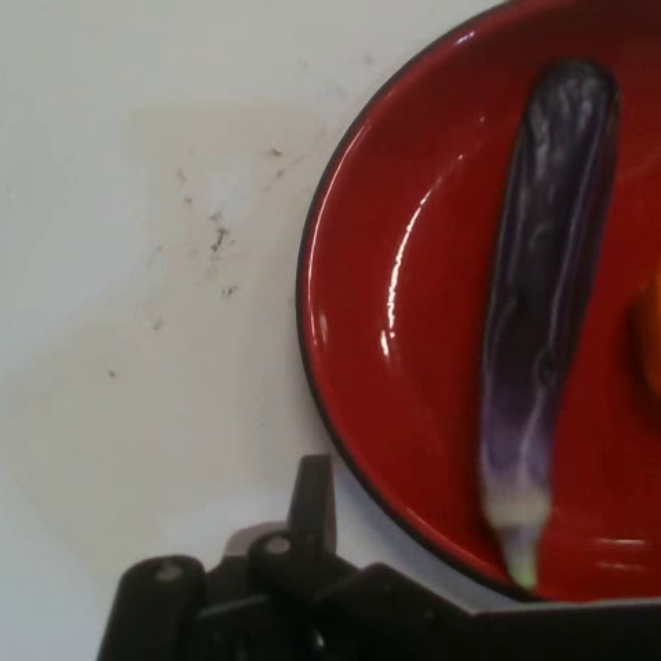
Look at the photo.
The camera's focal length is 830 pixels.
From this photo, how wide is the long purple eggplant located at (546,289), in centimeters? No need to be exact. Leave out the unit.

3

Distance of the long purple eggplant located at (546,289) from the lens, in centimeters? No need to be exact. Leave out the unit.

30

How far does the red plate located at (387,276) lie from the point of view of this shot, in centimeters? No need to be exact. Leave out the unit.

35

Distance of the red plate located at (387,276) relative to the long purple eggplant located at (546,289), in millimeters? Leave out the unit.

74

